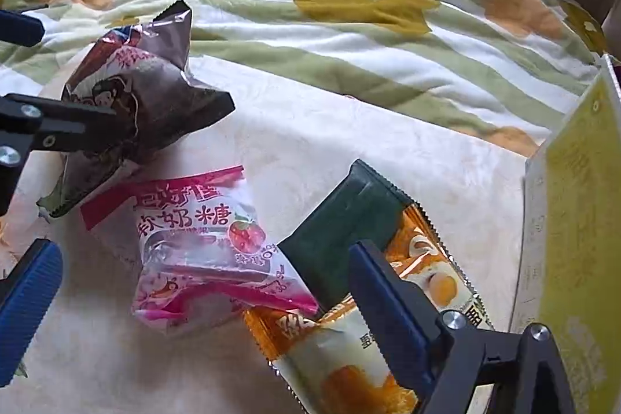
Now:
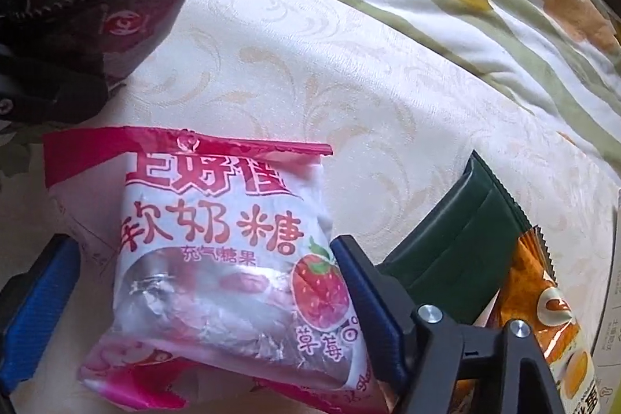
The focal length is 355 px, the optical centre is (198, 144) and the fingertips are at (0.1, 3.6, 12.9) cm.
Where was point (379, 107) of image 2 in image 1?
[284, 142]
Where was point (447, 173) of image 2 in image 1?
[335, 177]
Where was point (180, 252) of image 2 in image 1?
[168, 232]
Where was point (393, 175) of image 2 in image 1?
[295, 182]
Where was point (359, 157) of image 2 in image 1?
[270, 175]
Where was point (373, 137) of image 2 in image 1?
[280, 161]
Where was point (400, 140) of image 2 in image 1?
[300, 160]
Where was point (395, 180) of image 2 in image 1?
[296, 185]
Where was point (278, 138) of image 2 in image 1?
[213, 170]
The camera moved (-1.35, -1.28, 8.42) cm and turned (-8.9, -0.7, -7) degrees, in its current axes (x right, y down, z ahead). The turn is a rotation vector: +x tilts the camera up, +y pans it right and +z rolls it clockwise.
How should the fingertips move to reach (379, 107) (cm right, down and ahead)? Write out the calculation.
Match in image 1: (284, 142)
Lens distortion: too large to triangulate
Depth ≈ 12.4 cm
Right of the camera ≈ 7.0 cm
Down from the camera ≈ -1.4 cm
From the fingertips = (right, down, depth) - fingertips = (7.0, -1.4, 12.4) - (0.1, 3.6, 12.9) = (6.9, -5.0, -0.5) cm
Would closing now pinch that exact spot? no
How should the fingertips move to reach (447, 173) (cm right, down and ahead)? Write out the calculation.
Match in image 1: (335, 177)
Lens distortion: too large to triangulate
Depth ≈ 11.0 cm
Right of the camera ≈ 9.4 cm
Down from the camera ≈ 1.1 cm
From the fingertips = (right, down, depth) - fingertips = (9.4, 1.1, 11.0) - (0.1, 3.6, 12.9) = (9.3, -2.5, -1.9) cm
Would closing now pinch that exact spot? no
